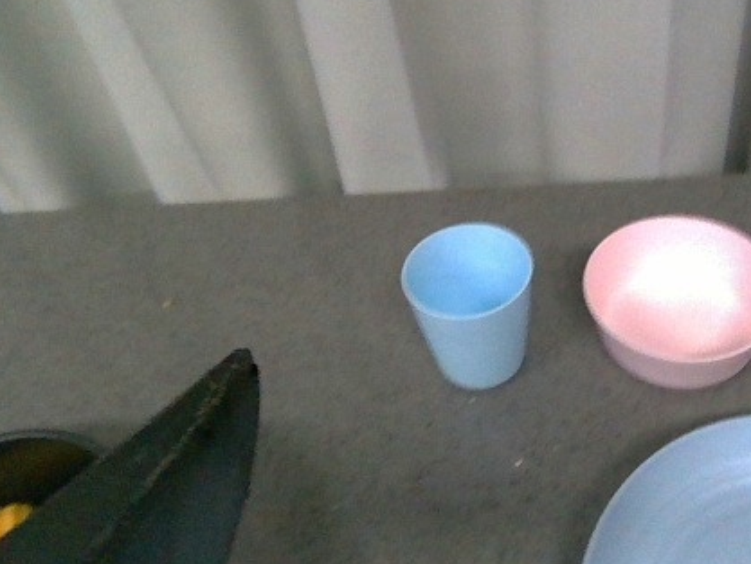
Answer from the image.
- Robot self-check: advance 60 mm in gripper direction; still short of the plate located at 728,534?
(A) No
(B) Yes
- (B)
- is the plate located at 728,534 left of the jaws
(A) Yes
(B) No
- (B)
